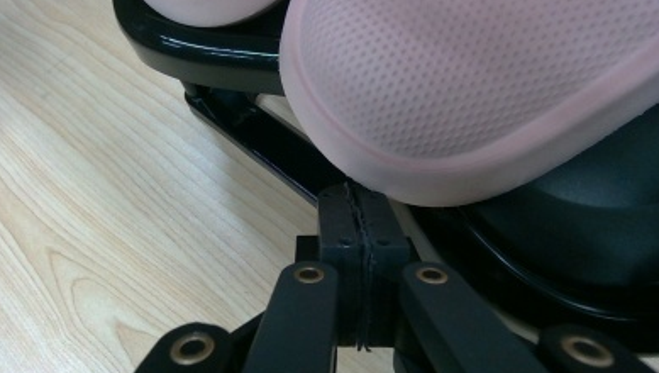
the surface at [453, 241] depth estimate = 127 mm
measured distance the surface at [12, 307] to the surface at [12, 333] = 15 mm
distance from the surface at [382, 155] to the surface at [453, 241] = 42 mm
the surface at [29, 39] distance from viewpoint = 310 mm
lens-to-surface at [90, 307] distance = 212 mm
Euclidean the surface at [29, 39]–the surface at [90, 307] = 251 mm
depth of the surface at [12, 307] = 214 mm
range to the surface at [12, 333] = 208 mm
